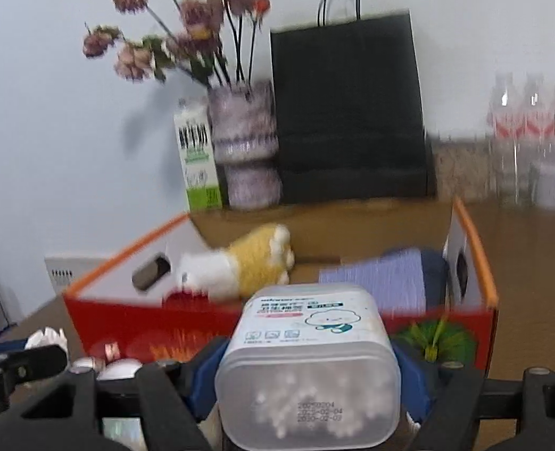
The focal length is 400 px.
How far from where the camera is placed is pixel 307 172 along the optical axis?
693 mm

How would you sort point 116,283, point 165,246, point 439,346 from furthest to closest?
point 165,246, point 116,283, point 439,346

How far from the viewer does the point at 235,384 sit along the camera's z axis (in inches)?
4.14

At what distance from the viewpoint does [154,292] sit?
0.40 metres

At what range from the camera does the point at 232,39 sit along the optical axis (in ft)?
2.27

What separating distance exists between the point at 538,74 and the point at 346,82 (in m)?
0.36

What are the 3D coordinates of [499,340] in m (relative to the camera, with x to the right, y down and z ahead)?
(0.173, 0.089, 0.265)

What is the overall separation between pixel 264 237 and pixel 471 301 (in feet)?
0.71

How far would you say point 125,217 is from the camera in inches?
41.06

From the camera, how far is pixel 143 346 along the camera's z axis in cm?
28.4

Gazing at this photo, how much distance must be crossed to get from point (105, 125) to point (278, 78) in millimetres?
559

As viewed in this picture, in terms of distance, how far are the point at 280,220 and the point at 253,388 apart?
36.1cm

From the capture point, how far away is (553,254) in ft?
1.26

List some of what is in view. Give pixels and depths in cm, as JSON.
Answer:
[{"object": "yellow-and-white plush toy", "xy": [251, 267], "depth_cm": 37.5}, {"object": "purple notebook", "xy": [378, 277], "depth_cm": 33.0}, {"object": "black paper bag", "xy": [351, 107], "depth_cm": 63.2}, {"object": "milk carton", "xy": [198, 160], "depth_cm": 78.6}]

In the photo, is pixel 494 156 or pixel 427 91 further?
pixel 427 91

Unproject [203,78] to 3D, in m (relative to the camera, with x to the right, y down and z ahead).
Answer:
(-0.144, -0.279, 0.706)

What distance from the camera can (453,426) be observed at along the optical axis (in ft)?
0.20

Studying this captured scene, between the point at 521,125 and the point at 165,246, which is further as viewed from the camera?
the point at 521,125
